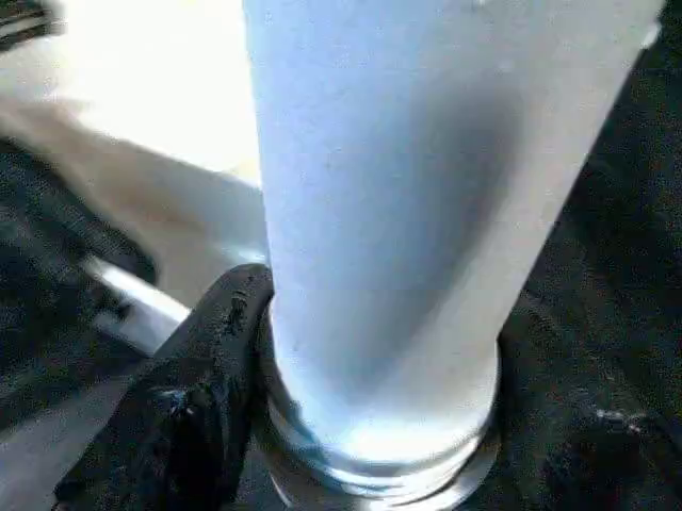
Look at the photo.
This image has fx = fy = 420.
* **distance from camera to point (387,457):** 7.5 cm
